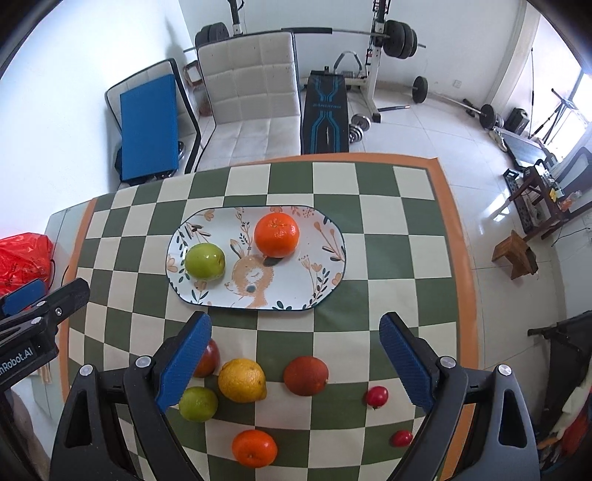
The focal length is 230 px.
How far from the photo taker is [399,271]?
329 mm

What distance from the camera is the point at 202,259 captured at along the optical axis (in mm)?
295

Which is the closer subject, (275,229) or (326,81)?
(275,229)

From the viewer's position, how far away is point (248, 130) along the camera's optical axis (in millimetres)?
894

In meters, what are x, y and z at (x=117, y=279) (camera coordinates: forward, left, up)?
(0.352, 0.352, -0.057)

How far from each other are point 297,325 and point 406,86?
2.438m

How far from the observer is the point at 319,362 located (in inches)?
10.23

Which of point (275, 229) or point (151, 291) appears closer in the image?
point (275, 229)

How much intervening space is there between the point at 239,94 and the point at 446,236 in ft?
3.099

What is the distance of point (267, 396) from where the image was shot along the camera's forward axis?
0.905 ft

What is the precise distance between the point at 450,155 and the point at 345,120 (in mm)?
884

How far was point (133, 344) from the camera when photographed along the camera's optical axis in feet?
1.006

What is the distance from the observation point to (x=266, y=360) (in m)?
0.295

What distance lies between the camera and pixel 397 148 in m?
1.368

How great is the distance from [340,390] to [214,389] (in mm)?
185

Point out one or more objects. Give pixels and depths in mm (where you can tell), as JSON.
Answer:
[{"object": "small wooden stool", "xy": [516, 257]}, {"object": "green apple", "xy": [204, 260], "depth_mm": 296}, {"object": "orange", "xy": [276, 235], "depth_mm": 302}, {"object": "patterned oval plate", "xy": [315, 292], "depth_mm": 310}]

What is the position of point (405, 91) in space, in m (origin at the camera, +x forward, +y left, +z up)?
(1.677, -1.120, 1.605)

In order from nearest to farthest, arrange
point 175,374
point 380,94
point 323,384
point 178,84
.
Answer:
1. point 175,374
2. point 323,384
3. point 178,84
4. point 380,94
